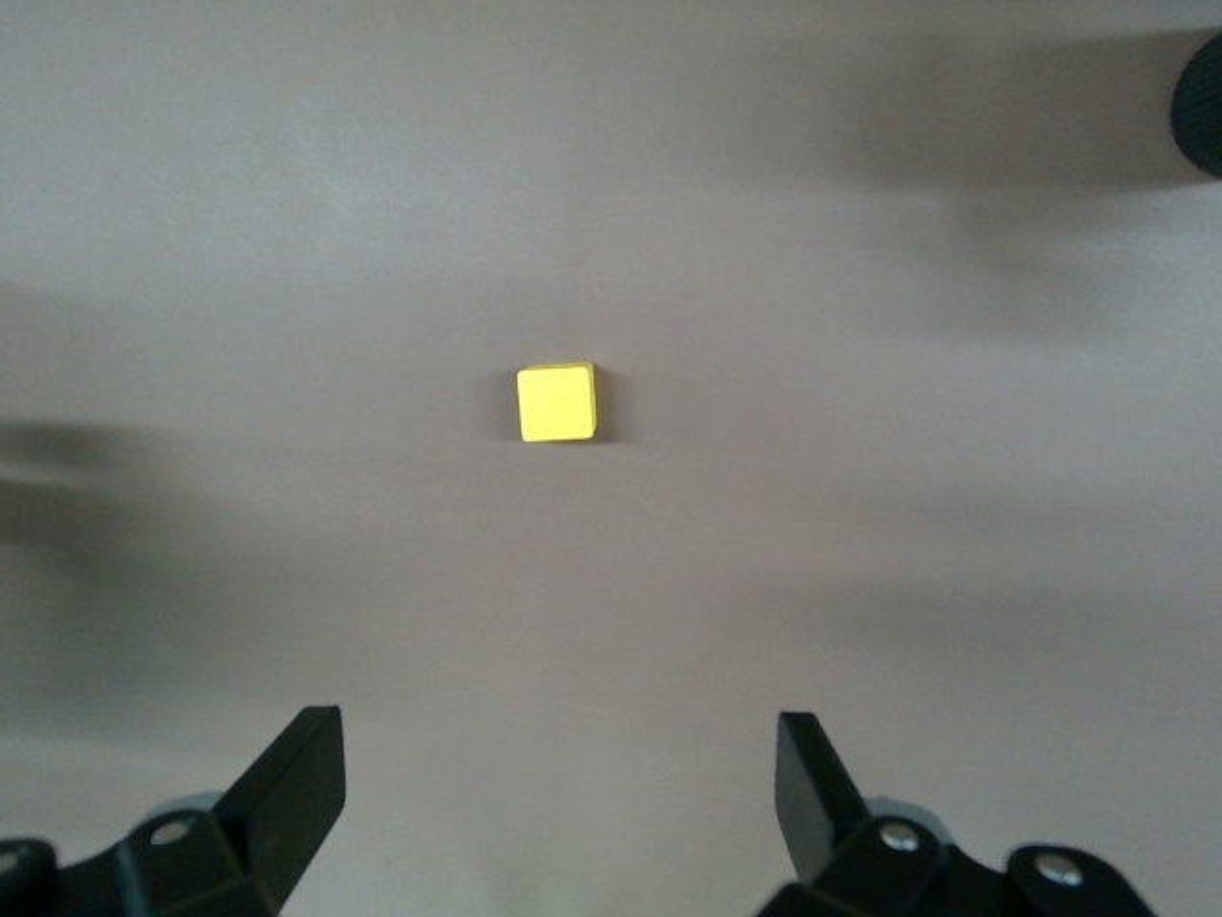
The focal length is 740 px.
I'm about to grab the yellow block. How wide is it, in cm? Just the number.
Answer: 5.1
